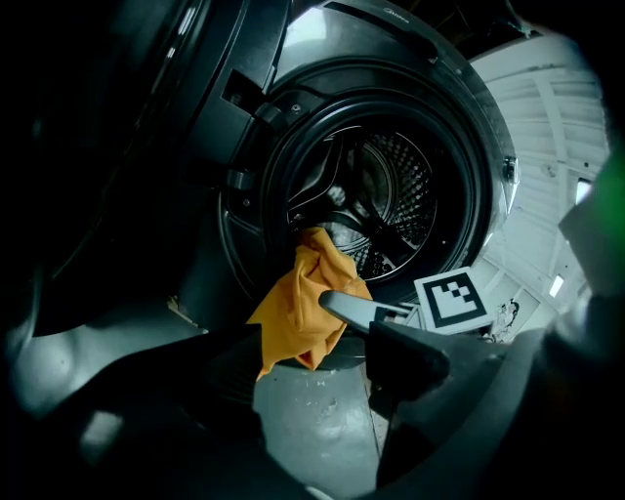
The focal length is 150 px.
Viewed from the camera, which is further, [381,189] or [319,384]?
[381,189]

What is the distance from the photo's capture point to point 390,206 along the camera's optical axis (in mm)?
620

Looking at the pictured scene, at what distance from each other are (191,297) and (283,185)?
32.8 centimetres

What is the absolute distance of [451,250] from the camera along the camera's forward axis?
0.818ft

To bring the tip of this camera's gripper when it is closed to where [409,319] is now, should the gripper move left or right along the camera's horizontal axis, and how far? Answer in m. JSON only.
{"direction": "right", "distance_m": 0.082}

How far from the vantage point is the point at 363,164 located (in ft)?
1.79

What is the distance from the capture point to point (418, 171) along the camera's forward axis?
1.252 feet

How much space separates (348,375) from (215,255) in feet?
1.88

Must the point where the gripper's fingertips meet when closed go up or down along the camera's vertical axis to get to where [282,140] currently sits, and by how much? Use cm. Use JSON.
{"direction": "up", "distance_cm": 19.3}

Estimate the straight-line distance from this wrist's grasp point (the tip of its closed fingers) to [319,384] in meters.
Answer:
0.46

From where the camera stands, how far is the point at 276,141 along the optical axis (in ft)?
0.51

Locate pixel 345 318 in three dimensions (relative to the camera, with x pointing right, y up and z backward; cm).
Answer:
(3.7, -8.2, -16.9)

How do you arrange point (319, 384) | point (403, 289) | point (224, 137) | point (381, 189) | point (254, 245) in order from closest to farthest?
point (224, 137) → point (254, 245) → point (403, 289) → point (319, 384) → point (381, 189)

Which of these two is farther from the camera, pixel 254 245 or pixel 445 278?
pixel 254 245

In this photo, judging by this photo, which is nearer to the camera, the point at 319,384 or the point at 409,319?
the point at 409,319

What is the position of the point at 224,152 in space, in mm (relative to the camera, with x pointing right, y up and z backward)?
(-84, 92, -108)

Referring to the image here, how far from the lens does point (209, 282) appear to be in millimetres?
245

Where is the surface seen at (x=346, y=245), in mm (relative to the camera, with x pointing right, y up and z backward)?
(154, 33, -716)

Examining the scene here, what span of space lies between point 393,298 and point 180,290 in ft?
1.68

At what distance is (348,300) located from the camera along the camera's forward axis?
181mm

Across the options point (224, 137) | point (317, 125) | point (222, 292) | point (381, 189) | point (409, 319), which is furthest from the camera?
point (381, 189)

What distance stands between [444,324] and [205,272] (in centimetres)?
34.6

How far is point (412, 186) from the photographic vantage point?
452 millimetres

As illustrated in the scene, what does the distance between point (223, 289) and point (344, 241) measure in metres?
0.57

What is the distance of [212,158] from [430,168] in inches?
14.66

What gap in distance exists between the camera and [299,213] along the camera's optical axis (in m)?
0.65

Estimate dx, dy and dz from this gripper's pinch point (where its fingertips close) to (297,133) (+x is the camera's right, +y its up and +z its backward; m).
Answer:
(-0.029, 0.198, -0.040)
